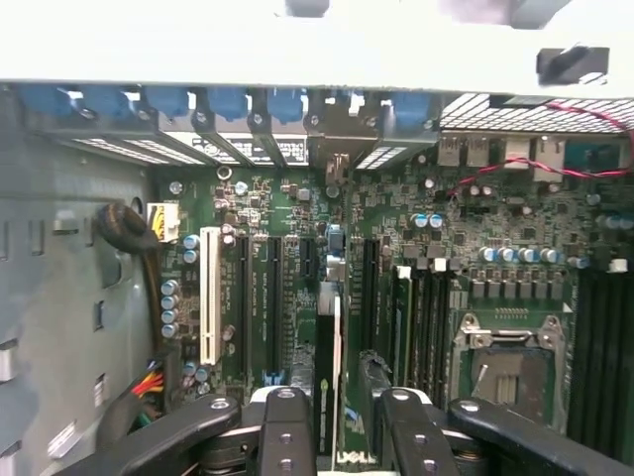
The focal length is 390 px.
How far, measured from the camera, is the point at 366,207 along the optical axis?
0.252 meters

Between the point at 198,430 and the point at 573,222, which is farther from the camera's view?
the point at 573,222

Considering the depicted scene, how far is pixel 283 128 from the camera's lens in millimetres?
142

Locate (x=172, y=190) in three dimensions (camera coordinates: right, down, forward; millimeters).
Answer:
(-92, -33, 249)

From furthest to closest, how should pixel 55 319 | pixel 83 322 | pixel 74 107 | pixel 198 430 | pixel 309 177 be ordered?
pixel 309 177, pixel 83 322, pixel 55 319, pixel 74 107, pixel 198 430

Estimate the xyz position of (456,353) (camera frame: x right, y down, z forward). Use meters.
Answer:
(0.093, 0.074, 0.258)

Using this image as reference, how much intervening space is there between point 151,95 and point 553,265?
0.835ft

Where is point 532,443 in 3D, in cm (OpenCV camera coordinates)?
(4.7, 4.3, 8.3)

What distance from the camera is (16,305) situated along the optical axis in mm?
140

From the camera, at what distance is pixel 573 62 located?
0.320ft

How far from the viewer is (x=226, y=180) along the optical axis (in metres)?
0.249

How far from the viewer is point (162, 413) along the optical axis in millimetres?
235

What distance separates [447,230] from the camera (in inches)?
9.95

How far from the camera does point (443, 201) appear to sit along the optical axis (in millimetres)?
250

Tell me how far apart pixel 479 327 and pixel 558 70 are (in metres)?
0.193

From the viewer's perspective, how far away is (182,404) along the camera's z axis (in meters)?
0.255

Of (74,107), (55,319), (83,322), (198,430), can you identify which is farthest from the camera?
(83,322)

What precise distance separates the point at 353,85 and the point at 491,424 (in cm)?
8.9

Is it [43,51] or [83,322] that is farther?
[83,322]

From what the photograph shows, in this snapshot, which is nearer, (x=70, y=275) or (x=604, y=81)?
(x=604, y=81)

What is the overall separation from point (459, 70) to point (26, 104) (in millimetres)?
141

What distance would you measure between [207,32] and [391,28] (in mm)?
47

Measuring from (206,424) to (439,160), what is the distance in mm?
198
